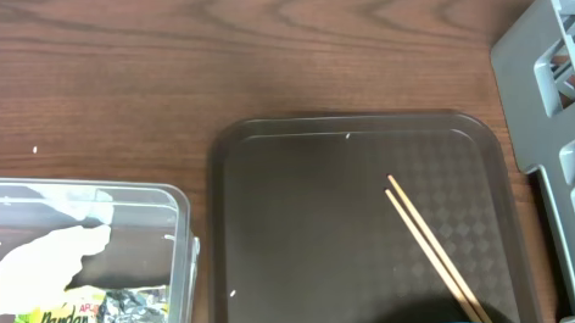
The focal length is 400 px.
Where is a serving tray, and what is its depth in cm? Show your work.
Location: (288, 232)
Opposite edges: (215, 274), (528, 264)
Apparent span = sqrt((528 - 215)^2 + (274 - 264)^2) = 313 px
Real span ≈ 30.2 cm
Depth = focal length * real span / apparent span = 400 * 30.2 / 313 = 38.6 cm
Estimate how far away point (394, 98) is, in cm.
43.6
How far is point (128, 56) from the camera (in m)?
0.422
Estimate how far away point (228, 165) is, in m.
0.393
